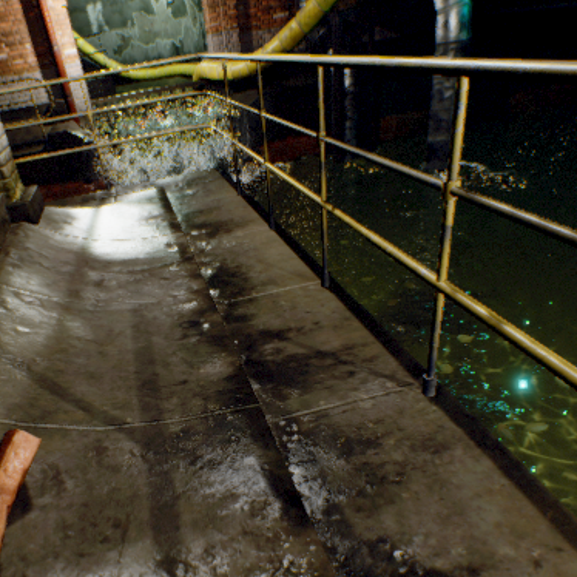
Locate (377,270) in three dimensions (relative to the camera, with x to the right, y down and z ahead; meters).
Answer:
(2.25, -0.37, 13.86)

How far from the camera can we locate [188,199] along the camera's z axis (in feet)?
18.5

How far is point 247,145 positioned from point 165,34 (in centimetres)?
1086

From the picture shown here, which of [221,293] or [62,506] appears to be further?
[221,293]

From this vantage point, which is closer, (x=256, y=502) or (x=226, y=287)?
(x=256, y=502)

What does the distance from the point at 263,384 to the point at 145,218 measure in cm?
286

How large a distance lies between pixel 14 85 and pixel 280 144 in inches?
250

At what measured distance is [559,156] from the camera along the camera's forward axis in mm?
14442

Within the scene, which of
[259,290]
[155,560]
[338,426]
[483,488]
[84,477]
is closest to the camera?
[155,560]

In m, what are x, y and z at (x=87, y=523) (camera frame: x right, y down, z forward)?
(-0.68, 0.79, 1.49)

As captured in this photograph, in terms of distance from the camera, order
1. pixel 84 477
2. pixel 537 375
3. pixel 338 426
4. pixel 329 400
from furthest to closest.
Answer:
pixel 537 375
pixel 329 400
pixel 338 426
pixel 84 477

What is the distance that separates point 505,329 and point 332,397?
868mm

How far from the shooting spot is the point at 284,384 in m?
2.45

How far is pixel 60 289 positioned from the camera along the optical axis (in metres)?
3.05

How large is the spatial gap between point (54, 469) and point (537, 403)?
10347 millimetres

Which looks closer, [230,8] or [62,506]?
[62,506]

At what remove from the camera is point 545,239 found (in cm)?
1500

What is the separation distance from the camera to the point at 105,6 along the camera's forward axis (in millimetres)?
19782

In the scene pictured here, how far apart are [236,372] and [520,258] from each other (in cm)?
1372

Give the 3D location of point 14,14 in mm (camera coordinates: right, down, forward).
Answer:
(-6093, -5976, 11067)

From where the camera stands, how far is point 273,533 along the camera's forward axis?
1.54 metres

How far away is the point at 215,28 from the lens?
41.5 ft

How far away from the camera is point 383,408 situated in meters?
2.26
